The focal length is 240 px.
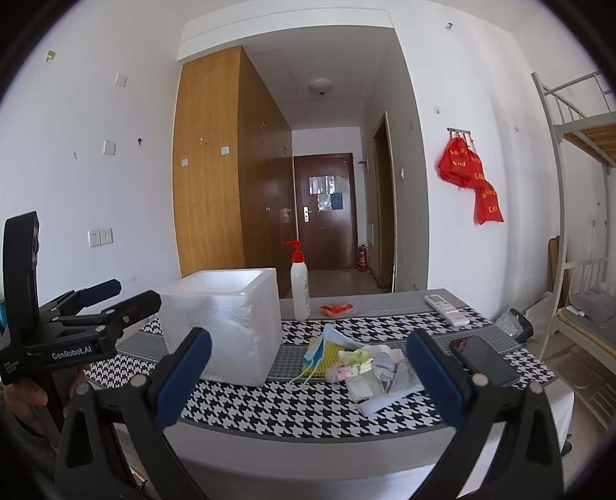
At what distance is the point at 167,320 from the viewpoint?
0.339 metres

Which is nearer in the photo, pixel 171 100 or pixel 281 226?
pixel 171 100

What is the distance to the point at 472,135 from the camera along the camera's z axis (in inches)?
47.47

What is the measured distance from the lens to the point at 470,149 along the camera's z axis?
1228 mm

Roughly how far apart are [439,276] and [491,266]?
482 mm

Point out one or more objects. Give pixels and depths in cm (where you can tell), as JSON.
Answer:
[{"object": "white remote", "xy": [446, 309], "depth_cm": 52.4}, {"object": "pump bottle", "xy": [300, 285], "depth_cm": 57.3}, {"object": "black phone", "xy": [484, 360], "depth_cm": 30.7}, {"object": "red packet", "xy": [335, 309], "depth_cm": 60.3}, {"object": "yellow mesh cloth", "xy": [327, 354]}]

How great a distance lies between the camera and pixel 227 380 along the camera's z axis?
0.339 m

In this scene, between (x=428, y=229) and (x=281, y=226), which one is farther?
(x=281, y=226)

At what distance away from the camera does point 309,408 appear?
0.961ft

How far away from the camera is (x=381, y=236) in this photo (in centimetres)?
292.3

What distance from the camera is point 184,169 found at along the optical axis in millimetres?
1557

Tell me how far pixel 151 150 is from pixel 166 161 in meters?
0.200

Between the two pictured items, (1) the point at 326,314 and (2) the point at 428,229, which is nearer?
(1) the point at 326,314

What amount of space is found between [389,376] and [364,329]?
8.41 inches

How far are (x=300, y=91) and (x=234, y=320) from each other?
9.790ft

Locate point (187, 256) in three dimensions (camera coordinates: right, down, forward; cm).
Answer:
(-95.6, -4.5, 170.1)

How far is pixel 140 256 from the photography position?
1265mm

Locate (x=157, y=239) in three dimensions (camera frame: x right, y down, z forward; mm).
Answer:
(-1087, -160, 1444)
